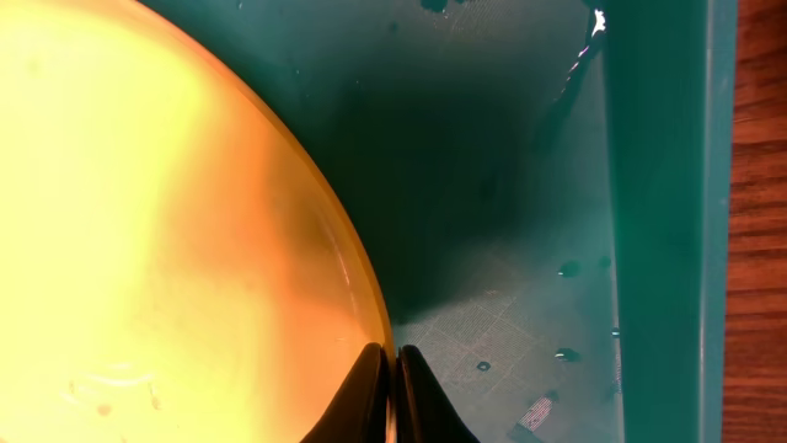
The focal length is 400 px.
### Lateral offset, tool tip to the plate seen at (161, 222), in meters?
Left by 0.058m

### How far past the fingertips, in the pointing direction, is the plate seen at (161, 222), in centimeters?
2.0cm

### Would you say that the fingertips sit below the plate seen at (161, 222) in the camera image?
Yes

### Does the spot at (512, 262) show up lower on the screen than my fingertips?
No

